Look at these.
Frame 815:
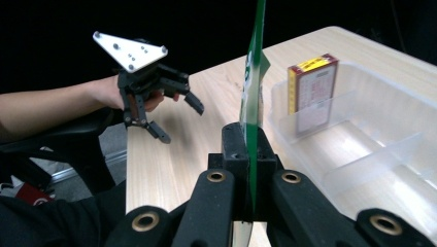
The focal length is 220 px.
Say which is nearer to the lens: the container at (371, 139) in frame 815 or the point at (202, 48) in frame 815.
the container at (371, 139) in frame 815
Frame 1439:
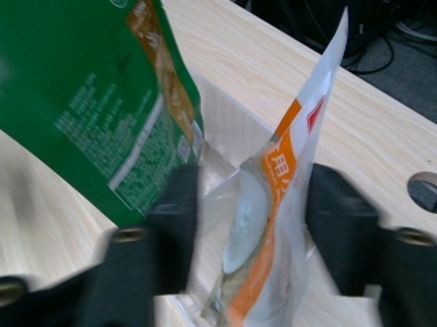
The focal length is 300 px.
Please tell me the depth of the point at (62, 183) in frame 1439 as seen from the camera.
35.4 centimetres
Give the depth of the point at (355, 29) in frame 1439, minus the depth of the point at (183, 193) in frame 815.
93.6 centimetres
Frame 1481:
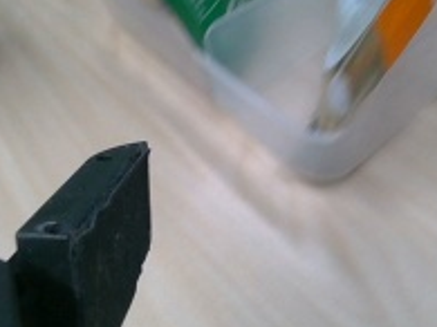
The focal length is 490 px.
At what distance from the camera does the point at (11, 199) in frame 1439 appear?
34.8 centimetres
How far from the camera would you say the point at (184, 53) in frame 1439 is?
46.6 centimetres
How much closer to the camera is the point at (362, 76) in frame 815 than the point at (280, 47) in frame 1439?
13.5 centimetres
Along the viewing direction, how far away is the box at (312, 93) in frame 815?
30.8 centimetres
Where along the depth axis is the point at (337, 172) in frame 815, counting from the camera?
24.7 centimetres
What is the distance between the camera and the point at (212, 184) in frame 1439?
33.0 centimetres
